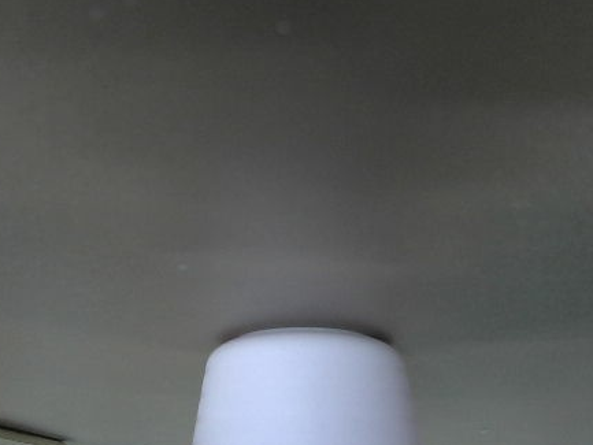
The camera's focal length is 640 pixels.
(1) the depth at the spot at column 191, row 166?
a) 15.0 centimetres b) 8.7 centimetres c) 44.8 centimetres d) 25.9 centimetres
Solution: b
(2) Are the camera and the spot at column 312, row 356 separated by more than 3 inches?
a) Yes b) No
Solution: a
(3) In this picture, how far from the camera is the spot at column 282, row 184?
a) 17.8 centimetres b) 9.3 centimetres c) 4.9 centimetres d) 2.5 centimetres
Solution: b
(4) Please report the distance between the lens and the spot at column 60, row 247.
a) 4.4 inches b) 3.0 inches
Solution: a
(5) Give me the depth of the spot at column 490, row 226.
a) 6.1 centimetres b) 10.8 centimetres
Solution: b
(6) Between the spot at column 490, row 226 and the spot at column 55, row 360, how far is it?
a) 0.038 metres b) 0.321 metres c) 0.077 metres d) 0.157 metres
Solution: d
